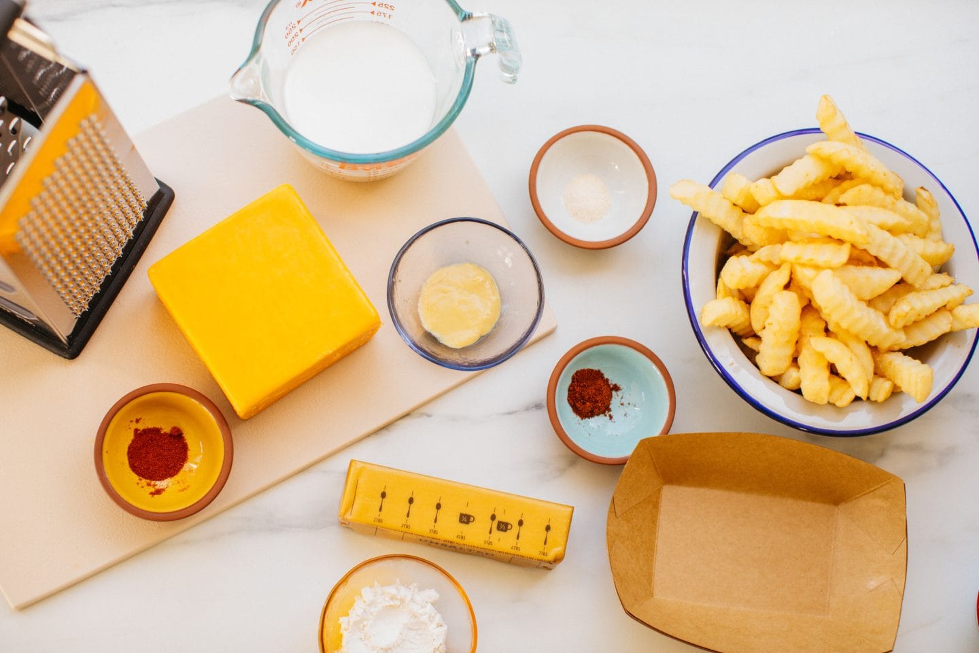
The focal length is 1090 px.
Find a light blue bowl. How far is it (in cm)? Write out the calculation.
Location: (627, 403)
Endpoints: (570, 448), (654, 354)
Size in pixels = √((654 - 570)² + (448 - 354)²) = 126 px
Physical size ≈ 7.0 cm
Distance from the camera = focal length · physical size / size in pixels = 1090 · 7.0 / 126 = 60.6 cm
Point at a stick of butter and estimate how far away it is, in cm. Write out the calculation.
Location: (455, 515)
Endpoints: (344, 492), (567, 539)
Size in pixels = √((567 - 344)² + (539 - 492)²) = 228 px
Physical size ≈ 11.9 cm
Distance from the camera = focal length · physical size / size in pixels = 1090 · 11.9 / 228 = 56.9 cm
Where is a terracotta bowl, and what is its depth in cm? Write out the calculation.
Location: (193, 471)
Endpoints: (111, 498), (216, 407)
Size in pixels = √((216 - 111)² + (498 - 407)²) = 139 px
Physical size ≈ 7.2 cm
Distance from the camera = focal length · physical size / size in pixels = 1090 · 7.2 / 139 = 56.5 cm
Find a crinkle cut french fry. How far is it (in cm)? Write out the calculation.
Location: (812, 220)
Endpoints: (758, 209), (867, 230)
Size in pixels = √((867 - 758)² + (230 - 209)²) = 111 px
Physical size ≈ 5.1 cm
Distance from the camera = focal length · physical size / size in pixels = 1090 · 5.1 / 111 = 50.1 cm
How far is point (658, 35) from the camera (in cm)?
63.0
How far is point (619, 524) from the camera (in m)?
0.551
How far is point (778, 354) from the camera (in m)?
0.526
